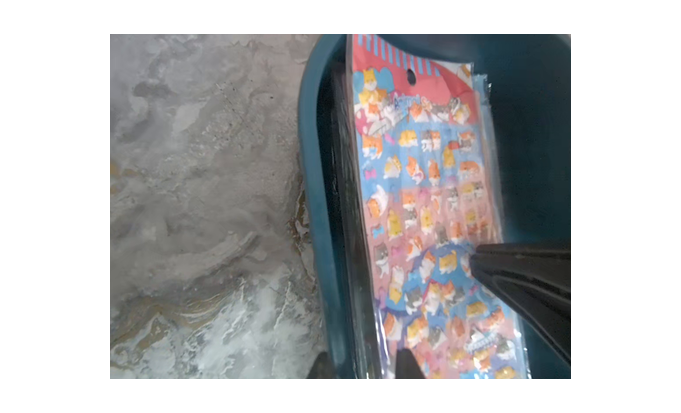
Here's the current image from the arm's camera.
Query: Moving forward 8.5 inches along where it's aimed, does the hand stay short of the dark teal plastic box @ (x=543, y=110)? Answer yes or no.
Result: No.
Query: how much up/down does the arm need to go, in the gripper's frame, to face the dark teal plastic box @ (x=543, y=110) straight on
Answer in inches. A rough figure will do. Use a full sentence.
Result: Seen from the wrist camera, the dark teal plastic box @ (x=543, y=110) sits off the gripper axis vertically, at 2 inches up.
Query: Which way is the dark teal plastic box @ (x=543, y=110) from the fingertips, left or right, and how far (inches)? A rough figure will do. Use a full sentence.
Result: Centering the tool tip on the dark teal plastic box @ (x=543, y=110) calls for a sideways translation of 4 inches right.
